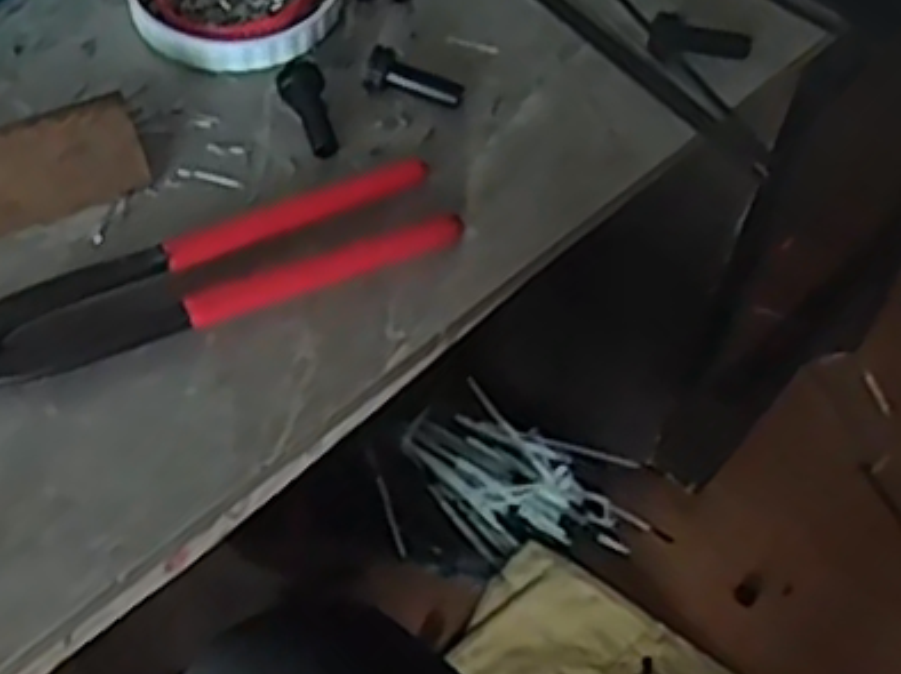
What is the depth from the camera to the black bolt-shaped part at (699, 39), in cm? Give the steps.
Opposite edges: (648, 34), (752, 47)
True size parallel to the image plane ≈ 4.1 cm
Size in the image = √((752 − 648)² + (47 − 34)²) = 105 px
Focal length ≈ 1290 px
Depth = focal length × true size / size in the image = 1290 × 4.1 / 105 = 50.4 cm
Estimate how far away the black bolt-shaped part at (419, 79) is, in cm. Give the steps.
Opposite edges: (366, 65), (464, 88)
True size parallel to the image plane ≈ 3.8 cm
Size in the image = √((464 − 366)² + (88 − 65)²) = 101 px
Depth = focal length × true size / size in the image = 1290 × 3.8 / 101 = 48.5 cm
